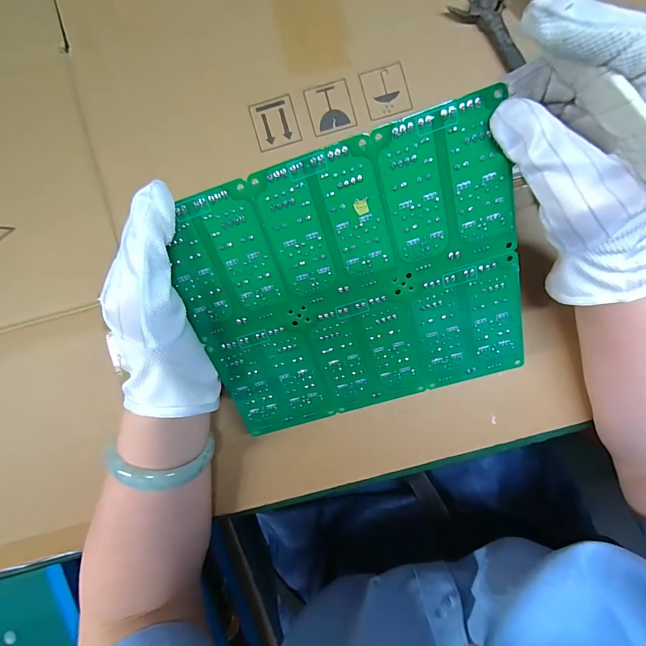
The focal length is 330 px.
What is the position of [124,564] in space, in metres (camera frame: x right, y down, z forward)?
(-0.140, 0.170, 0.234)

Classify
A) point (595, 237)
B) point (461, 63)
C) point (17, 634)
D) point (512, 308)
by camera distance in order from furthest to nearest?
1. point (17, 634)
2. point (461, 63)
3. point (512, 308)
4. point (595, 237)

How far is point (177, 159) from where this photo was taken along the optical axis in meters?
0.366

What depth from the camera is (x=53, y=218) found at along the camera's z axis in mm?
406

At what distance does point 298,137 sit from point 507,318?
214 millimetres

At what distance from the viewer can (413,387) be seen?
24.8 cm

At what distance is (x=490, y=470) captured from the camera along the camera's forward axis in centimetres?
35.9

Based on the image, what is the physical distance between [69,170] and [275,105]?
31.2 centimetres

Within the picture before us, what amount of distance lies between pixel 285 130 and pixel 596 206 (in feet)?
0.731

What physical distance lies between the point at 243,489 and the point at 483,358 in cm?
21.9

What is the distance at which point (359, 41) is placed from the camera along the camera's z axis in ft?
0.881

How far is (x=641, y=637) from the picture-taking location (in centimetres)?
18.4

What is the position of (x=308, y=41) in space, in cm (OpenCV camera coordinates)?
(-1.2, -22.7, 26.8)

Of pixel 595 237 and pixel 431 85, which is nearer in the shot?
pixel 595 237

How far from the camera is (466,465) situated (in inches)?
14.40

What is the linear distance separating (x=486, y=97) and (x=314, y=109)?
15.0 centimetres

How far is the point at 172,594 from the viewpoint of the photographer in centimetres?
24.3

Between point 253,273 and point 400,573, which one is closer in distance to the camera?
point 253,273

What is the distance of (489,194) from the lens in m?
0.188

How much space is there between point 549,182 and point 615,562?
24.6cm

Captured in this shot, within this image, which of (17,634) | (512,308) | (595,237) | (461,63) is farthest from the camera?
(17,634)

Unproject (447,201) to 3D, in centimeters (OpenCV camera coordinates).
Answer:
(7.1, -6.9, 18.9)

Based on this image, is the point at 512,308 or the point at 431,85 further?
the point at 431,85
